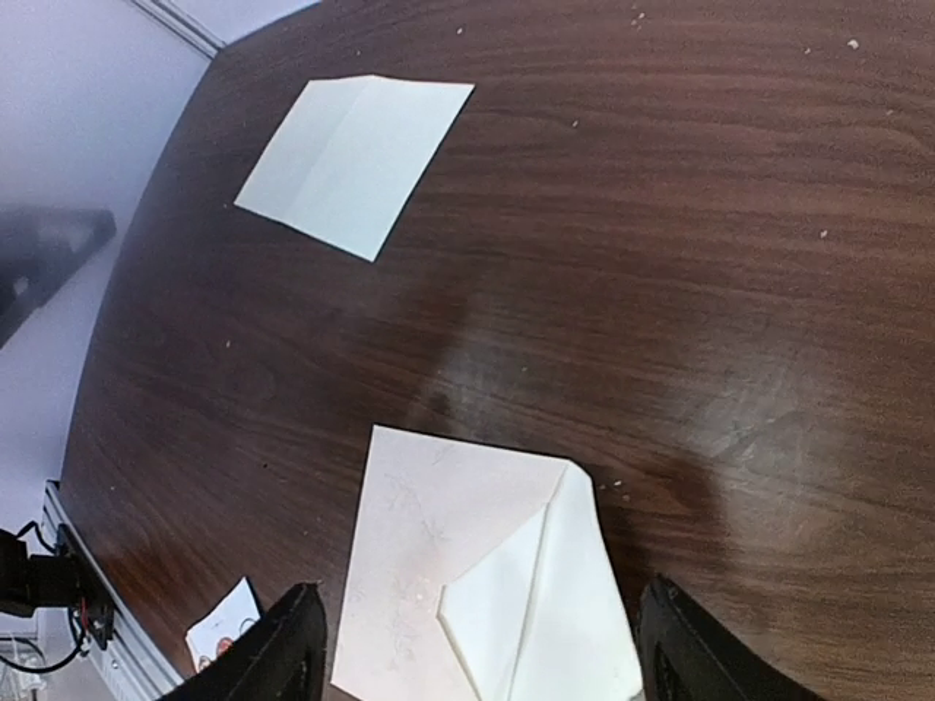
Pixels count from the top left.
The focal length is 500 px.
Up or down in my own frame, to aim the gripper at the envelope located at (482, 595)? down
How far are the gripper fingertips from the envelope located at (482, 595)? approx. 13.7 cm
